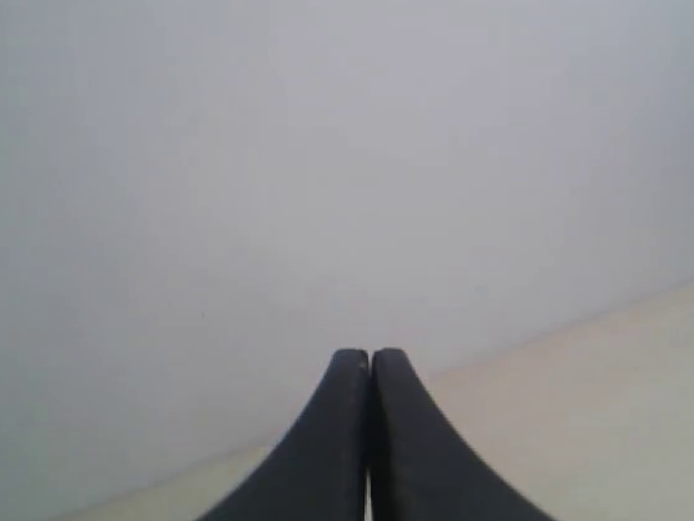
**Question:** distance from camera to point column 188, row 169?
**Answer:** 593 mm

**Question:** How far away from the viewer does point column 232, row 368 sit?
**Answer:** 667 mm

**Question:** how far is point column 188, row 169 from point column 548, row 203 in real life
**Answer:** 357 mm

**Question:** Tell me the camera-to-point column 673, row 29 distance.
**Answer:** 558 mm

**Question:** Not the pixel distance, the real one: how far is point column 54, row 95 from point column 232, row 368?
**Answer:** 317 mm

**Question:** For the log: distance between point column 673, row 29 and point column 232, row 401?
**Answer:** 574 mm

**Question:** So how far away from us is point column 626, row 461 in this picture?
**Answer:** 458 mm

